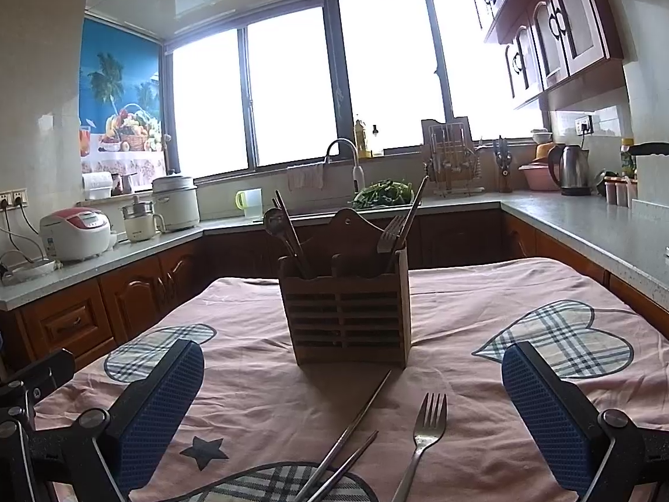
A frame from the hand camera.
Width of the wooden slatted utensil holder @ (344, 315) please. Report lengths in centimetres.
The real width of the wooden slatted utensil holder @ (344, 315) is roughly 14.9 centimetres.

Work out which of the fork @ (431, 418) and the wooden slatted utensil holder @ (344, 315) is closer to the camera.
Between the wooden slatted utensil holder @ (344, 315) and the fork @ (431, 418), the nearer to the camera turns out to be the fork.

